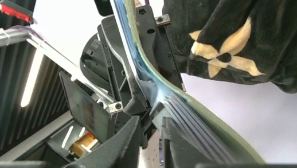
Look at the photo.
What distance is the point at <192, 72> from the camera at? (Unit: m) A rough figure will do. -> 0.54 meters
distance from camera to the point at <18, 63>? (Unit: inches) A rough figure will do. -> 126 inches
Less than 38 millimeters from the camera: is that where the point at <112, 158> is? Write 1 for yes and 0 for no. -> 0
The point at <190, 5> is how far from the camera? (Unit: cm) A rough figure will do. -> 43 centimeters
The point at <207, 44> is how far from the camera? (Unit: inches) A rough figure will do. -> 17 inches
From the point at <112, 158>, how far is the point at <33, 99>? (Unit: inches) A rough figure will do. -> 167 inches
